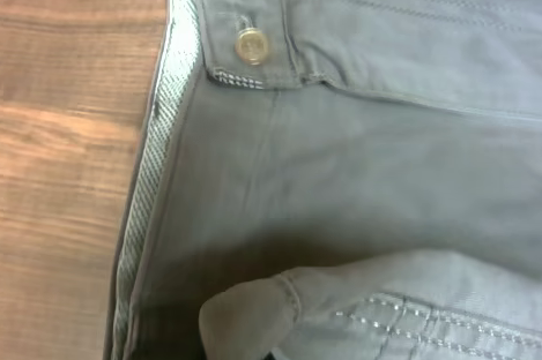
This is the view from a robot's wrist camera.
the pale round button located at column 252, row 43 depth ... 18.2 centimeters
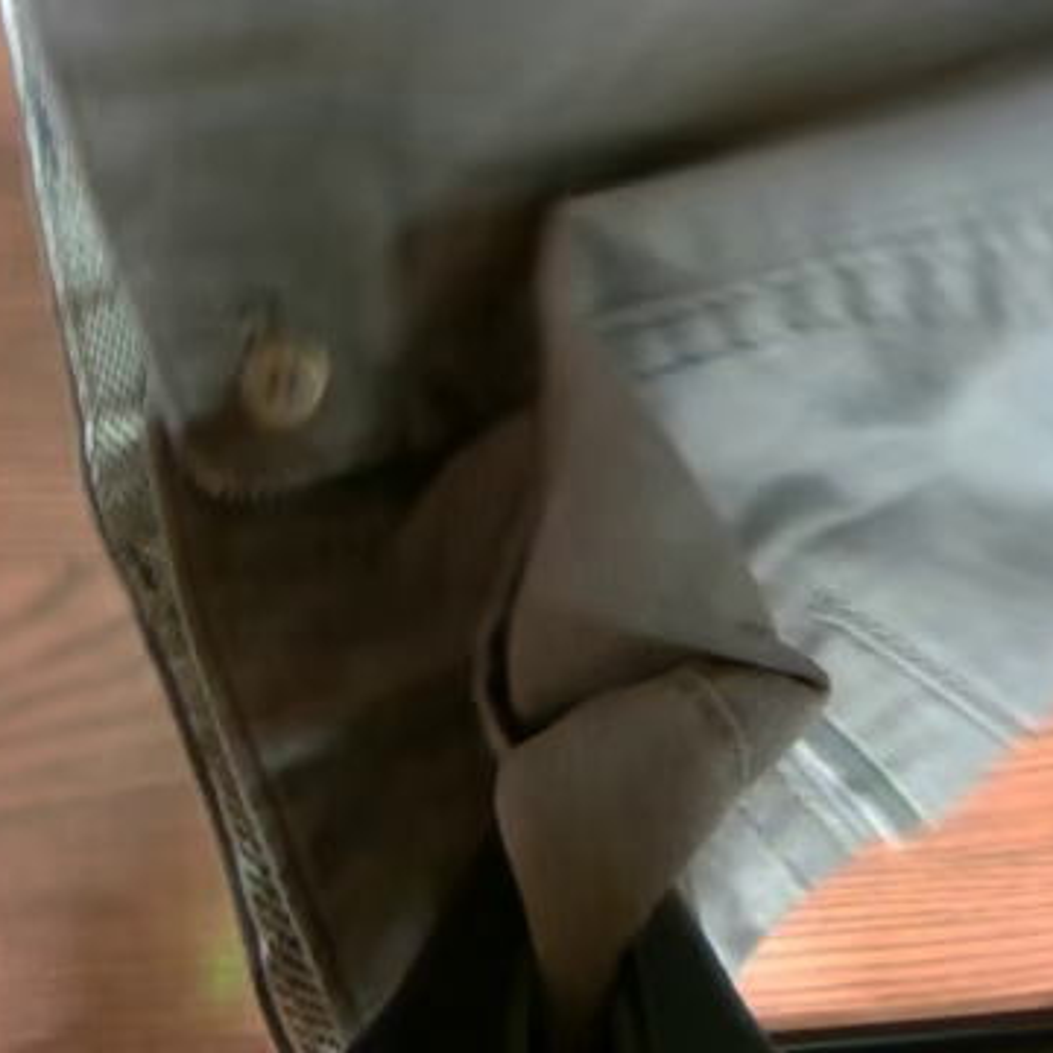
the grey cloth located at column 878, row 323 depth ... 19.0 centimeters
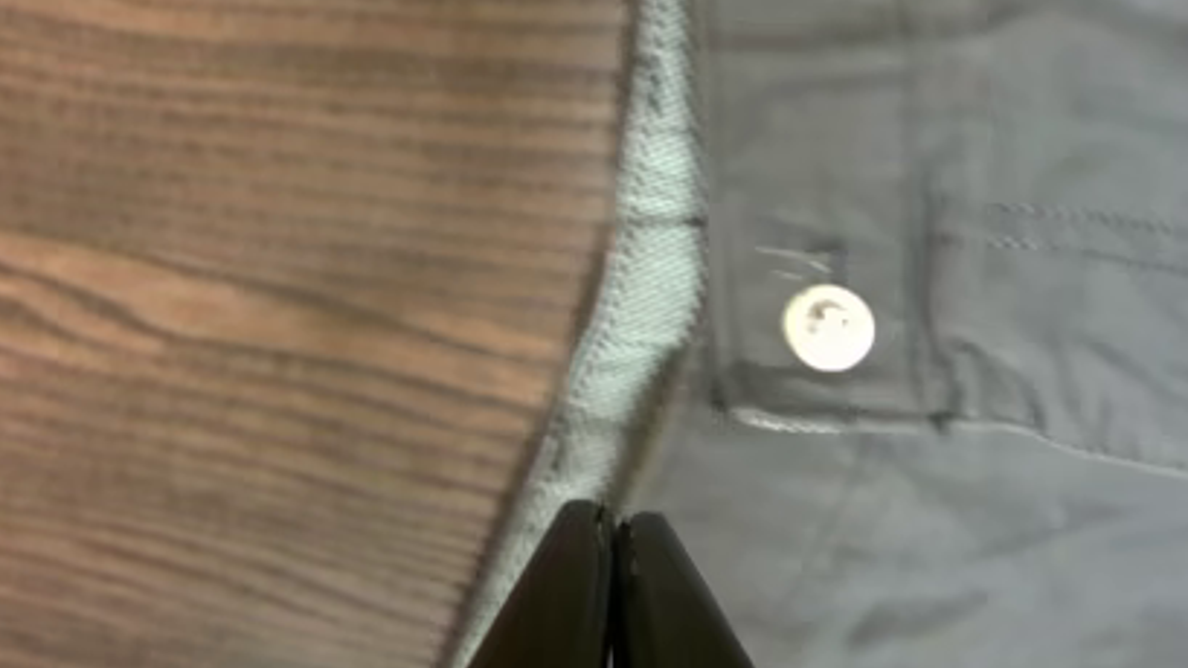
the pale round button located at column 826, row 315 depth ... 18.1 centimeters
